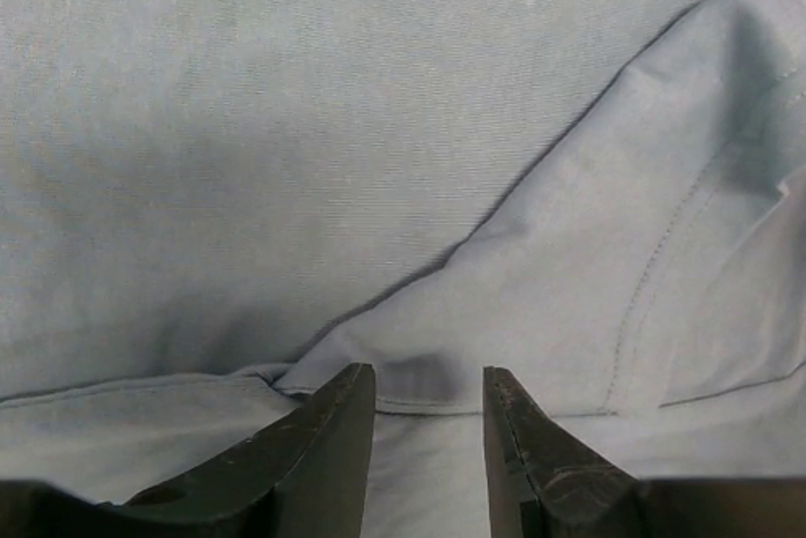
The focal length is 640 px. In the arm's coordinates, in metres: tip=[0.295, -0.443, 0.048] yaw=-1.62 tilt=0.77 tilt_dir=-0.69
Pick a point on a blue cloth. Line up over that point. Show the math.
Blue cloth: pixel (257, 153)
Going straight down, the gripper lands at: (385, 350)
Error right in the image ≈ -0.029 m
Error up in the image ≈ 0.052 m
Image right, in the arm's axes = (cos(yaw), sin(yaw)) = (cos(-1.62), sin(-1.62)) = (-0.049, -0.999)
Image up, in the arm's axes = (-sin(yaw), cos(yaw)) = (0.999, -0.049)
Move = error right · image right + error up · image up = -0.029 · (-0.049, -0.999) + 0.052 · (0.999, -0.049) = (0.053, 0.026) m
New position = tip + move = (0.295, -0.443) + (0.053, 0.026) = (0.348, -0.417) m
Distance to move = √(0.053² + 0.026²) = 0.059 m
Lined up already (within 0.02 m)? 0.059 ≥ 0.02, so no
